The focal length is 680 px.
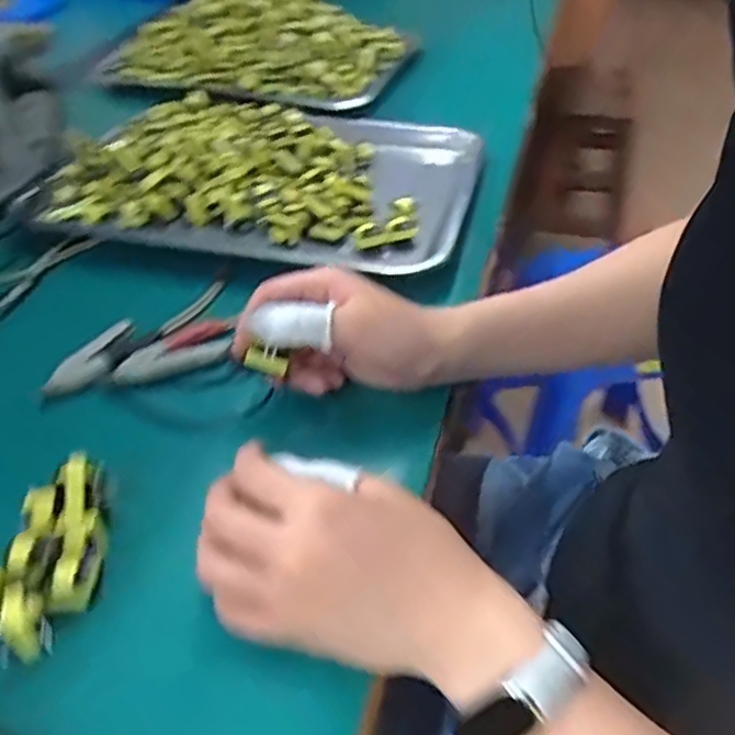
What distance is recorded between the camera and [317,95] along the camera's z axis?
0.773m

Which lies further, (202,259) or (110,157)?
(110,157)

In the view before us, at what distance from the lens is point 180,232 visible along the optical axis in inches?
23.45

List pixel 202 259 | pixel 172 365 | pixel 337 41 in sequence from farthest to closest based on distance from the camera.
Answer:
1. pixel 337 41
2. pixel 202 259
3. pixel 172 365

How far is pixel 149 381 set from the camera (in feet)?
1.495

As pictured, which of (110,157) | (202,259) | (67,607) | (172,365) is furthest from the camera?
(110,157)

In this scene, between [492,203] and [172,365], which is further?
[492,203]

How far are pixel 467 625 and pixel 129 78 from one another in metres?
0.809

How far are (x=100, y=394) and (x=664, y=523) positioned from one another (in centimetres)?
35.1

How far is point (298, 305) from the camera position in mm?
402

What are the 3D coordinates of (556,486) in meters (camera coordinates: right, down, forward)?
(0.137, 0.086, 0.490)

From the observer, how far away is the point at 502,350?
1.412ft

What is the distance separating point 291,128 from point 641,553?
50.7cm

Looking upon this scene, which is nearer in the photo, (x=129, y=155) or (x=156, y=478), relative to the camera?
(x=156, y=478)

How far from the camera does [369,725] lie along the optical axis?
11.58 inches

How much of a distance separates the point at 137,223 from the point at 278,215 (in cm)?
13.1

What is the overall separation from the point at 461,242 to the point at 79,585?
369 mm

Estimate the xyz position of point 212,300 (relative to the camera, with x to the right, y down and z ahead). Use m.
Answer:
(-0.120, -0.052, 0.525)

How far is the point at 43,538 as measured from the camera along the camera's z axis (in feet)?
1.142

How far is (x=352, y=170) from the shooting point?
26.34 inches

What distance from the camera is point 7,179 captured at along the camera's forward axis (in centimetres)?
64.1

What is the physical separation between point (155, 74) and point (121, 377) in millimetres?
576

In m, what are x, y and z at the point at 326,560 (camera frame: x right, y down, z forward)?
(-0.018, 0.084, 0.297)
